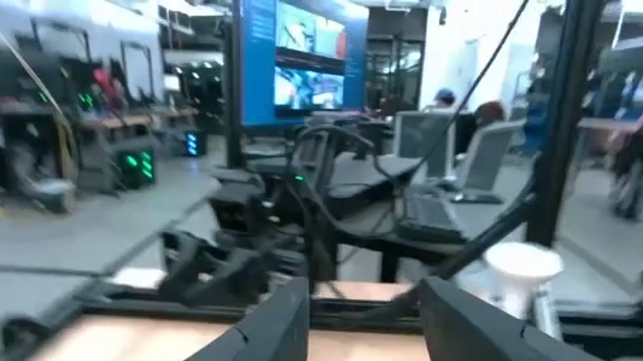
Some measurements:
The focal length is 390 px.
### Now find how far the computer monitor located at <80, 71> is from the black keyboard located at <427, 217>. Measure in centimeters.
Approximately 421.4cm.

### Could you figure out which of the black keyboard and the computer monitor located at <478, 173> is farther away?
That's the computer monitor.

